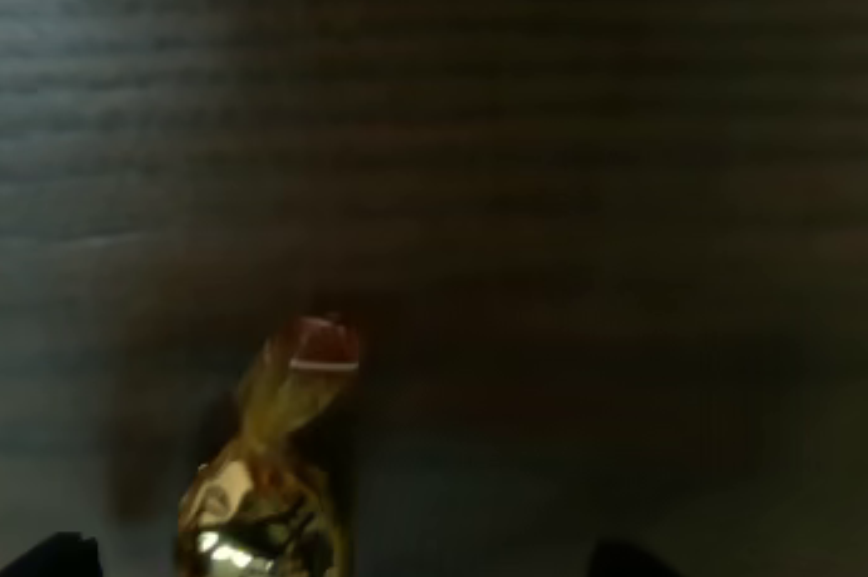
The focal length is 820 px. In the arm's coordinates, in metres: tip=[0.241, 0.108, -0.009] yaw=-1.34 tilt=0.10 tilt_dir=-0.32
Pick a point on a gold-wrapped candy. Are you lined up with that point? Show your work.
Gold-wrapped candy: at (272, 520)
Spot straight below the gripper: (356, 541)
Gap right in the image ≈ -0.010 m
Gap up in the image ≈ 0.005 m
Image right, in the arm's axes = (cos(yaw), sin(yaw)) = (cos(-1.34), sin(-1.34)) = (0.229, -0.973)
Image up, in the arm's axes = (-sin(yaw), cos(yaw)) = (0.973, 0.229)
Move = gap right * image right + gap up * image up = -0.010 * (0.229, -0.973) + 0.005 * (0.973, 0.229) = (0.003, 0.011) m
Goal = tip + move = (0.241, 0.108) + (0.003, 0.011) = (0.244, 0.119) m
Distance to move = sqrt(0.003^2 + 0.011^2) = 0.011 m
Lined up (within 0.02 m)? 0.011 < 0.02, so yes
